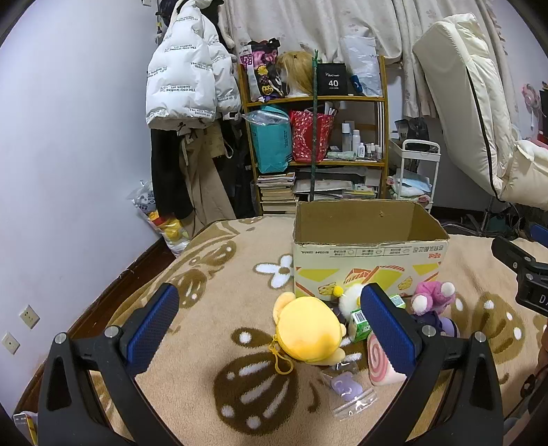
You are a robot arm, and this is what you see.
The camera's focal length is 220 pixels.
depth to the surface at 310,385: 21.0 cm.
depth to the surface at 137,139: 94.8 cm.
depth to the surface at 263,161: 103.2 cm.
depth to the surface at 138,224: 104.3 cm.
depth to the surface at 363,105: 103.6 cm.
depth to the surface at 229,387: 21.0 cm.
